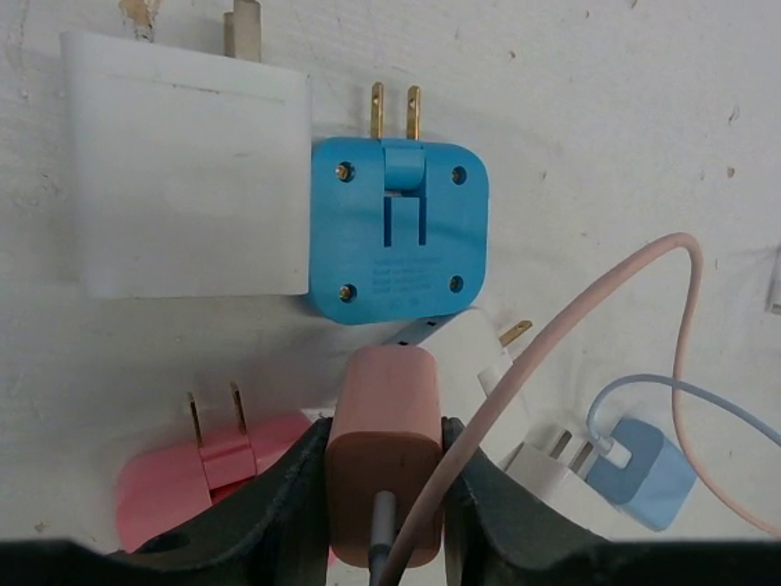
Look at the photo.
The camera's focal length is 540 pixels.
(1) How far should I advance the hand so its fingertips are level with the plug at [398, 206]?
Solution: 0.061 meters
(2) If the gripper were to line up with the pink adapter at [167, 484], would it shift left or right?
Solution: left
(3) pointing line of jaws within 0.016 meters of the plug at [398, 206]
(yes/no)
Solution: no
